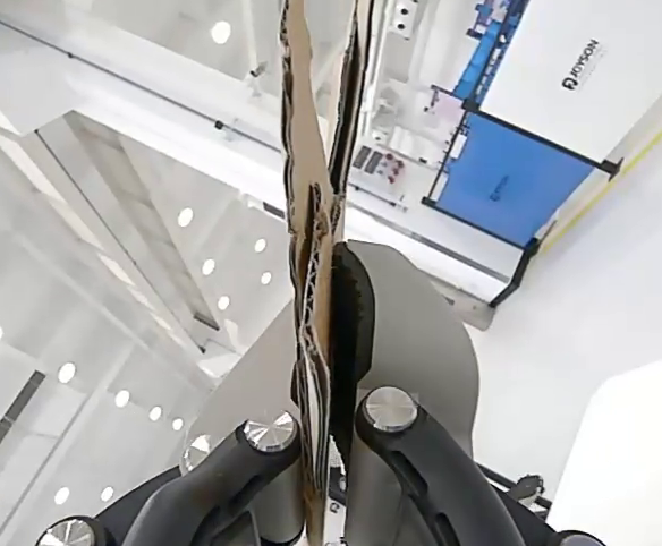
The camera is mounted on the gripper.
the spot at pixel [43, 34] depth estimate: 3.13 m
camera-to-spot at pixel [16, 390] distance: 4.74 m
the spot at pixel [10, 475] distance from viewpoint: 5.01 m
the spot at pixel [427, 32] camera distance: 5.50 m
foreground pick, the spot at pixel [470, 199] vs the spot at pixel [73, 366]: the spot at pixel [470, 199]
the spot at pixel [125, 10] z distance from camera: 3.96 m
